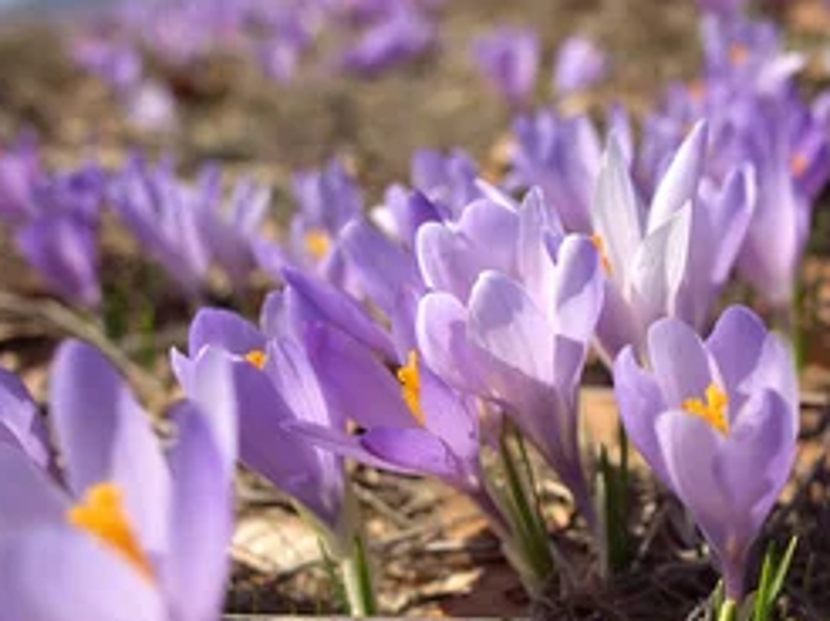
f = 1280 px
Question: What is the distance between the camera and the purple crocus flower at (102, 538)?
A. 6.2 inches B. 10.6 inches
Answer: A

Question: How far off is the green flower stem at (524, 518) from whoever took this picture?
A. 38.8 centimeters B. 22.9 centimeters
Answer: B

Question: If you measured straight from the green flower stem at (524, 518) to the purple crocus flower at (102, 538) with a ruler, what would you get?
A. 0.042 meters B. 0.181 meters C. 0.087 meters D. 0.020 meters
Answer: C

